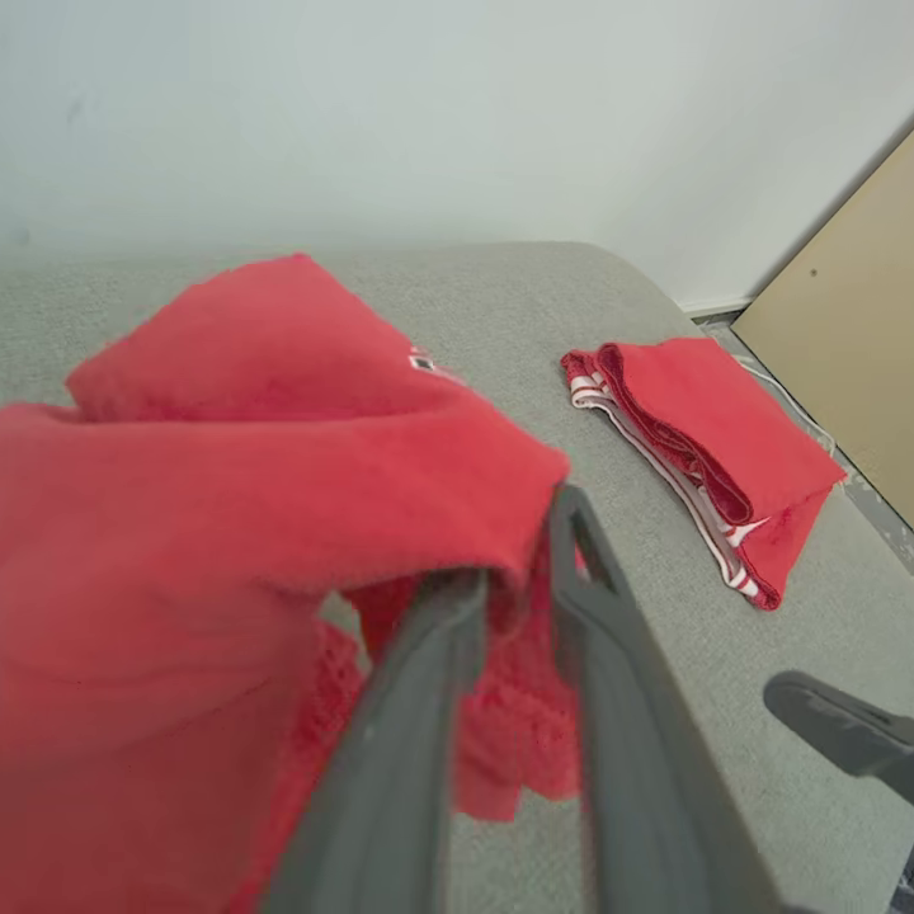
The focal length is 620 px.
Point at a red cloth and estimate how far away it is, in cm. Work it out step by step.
Position in the image: (743, 465)
Opposite edges: (628, 344), (803, 548)
Size in pixels = √((803 − 628)² + (548 − 344)²) = 269 px
Actual size ≈ 17.2 cm
Depth = focal length × actual size ÷ size in pixels = 620 × 17.2 ÷ 269 = 39.6 cm
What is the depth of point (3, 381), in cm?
24.1
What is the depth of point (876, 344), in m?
1.149
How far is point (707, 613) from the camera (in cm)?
33.0
